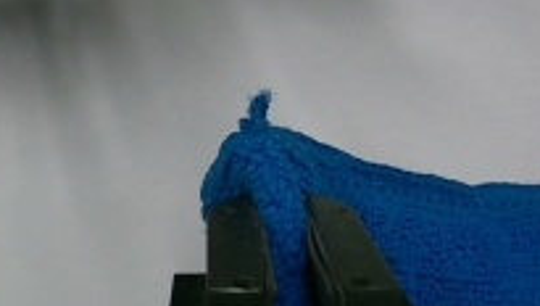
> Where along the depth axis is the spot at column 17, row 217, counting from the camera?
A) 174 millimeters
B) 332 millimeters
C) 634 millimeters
A
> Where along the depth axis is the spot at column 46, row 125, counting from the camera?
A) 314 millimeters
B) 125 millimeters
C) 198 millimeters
C
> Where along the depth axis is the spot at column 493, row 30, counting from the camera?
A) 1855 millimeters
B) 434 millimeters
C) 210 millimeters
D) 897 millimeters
C
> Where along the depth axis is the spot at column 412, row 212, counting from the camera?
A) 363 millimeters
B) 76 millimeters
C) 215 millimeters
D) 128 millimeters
D
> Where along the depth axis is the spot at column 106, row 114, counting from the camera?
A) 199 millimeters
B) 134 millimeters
A
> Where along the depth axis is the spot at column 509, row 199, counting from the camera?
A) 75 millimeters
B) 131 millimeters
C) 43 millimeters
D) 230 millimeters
B
